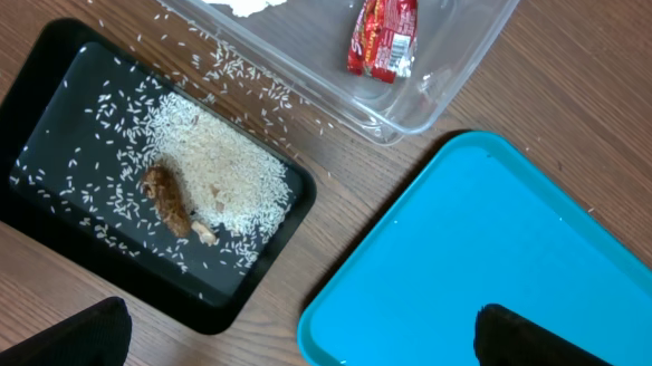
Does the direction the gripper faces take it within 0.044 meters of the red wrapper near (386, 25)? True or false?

False

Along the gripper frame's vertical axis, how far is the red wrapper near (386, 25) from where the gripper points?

0.063 meters up

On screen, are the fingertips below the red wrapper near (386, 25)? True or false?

True

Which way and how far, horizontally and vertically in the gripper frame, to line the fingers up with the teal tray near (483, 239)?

0.190 meters to the right, 0.145 meters down

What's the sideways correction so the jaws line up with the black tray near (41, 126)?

0.250 meters to the left

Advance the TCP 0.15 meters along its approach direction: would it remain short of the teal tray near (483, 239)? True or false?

True

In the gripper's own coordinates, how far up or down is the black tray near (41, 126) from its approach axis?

0.023 meters down

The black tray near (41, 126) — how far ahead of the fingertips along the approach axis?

Approximately 0.260 meters

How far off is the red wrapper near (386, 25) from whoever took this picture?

Approximately 0.319 meters

